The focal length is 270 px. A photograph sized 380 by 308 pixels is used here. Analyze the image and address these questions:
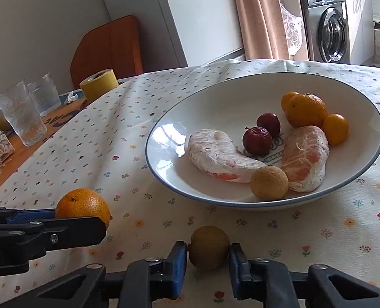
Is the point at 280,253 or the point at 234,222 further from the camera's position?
the point at 234,222

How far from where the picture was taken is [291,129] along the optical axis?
250 millimetres

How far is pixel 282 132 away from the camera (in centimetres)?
25.1

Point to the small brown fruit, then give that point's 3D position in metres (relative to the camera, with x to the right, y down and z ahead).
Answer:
(208, 246), at (0.009, 0.048, 0.132)

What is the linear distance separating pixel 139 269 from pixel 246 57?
1.229 metres

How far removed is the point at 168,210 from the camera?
21.8 cm

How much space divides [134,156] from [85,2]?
1269mm

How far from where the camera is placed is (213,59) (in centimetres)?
108.5

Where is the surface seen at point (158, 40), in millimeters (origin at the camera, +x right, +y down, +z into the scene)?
(-134, -473, 1043)

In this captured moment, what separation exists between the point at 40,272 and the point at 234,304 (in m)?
0.175

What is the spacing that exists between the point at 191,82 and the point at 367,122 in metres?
0.323

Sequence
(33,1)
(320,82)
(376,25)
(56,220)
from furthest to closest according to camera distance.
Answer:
(376,25) → (33,1) → (320,82) → (56,220)

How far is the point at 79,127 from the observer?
441mm

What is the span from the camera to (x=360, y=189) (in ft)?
0.575

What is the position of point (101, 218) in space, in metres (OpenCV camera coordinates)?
(-0.061, 0.043, 0.174)

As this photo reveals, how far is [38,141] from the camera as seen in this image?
490 mm

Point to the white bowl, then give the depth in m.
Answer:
[367, 162], 0.143 m

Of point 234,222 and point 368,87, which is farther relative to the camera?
point 368,87

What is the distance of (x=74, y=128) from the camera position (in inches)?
17.32
